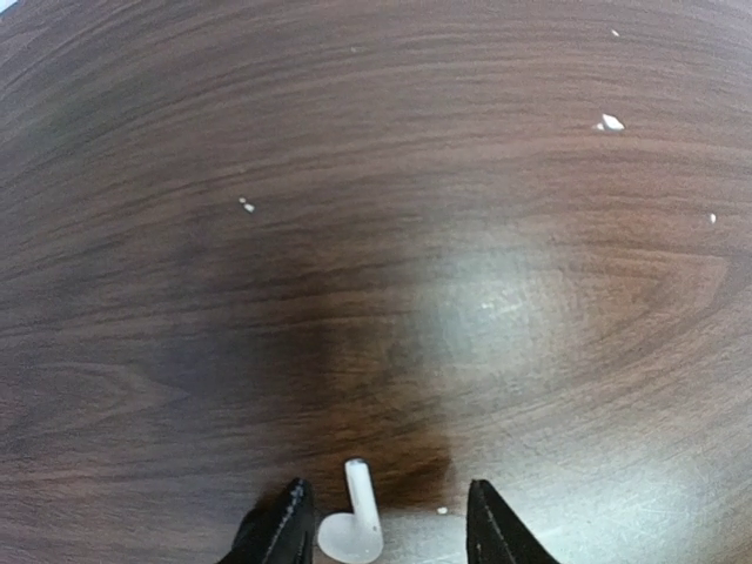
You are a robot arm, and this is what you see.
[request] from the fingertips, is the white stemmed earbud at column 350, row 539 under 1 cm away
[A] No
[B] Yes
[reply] [A]
